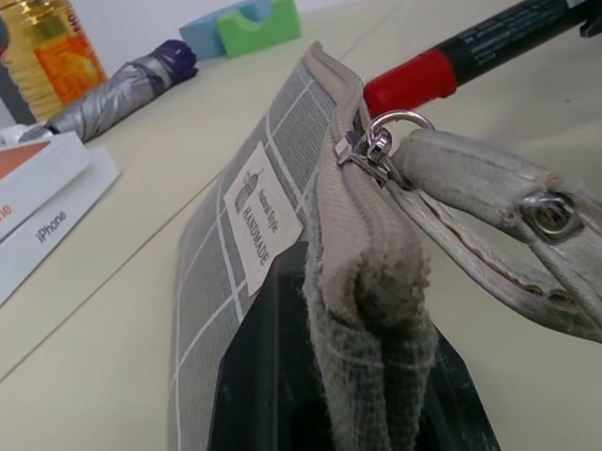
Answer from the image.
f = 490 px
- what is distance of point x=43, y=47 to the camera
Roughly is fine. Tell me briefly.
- The camera is separated from point x=43, y=47 by 20 inches.
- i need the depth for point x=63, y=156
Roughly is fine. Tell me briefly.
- Point x=63, y=156 is at a depth of 13 inches.
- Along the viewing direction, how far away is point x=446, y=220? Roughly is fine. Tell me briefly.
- Measured from the camera, point x=446, y=220 is 3 inches away.
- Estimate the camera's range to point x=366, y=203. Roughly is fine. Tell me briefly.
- Along the camera's viewing axis, point x=366, y=203 is 3 inches out.
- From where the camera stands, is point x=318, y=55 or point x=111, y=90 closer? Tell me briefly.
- In the depth comparison of point x=318, y=55 and point x=111, y=90, the closer one is point x=318, y=55.
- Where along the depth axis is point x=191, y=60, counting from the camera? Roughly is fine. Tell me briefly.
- The camera is separated from point x=191, y=60 by 23 inches.
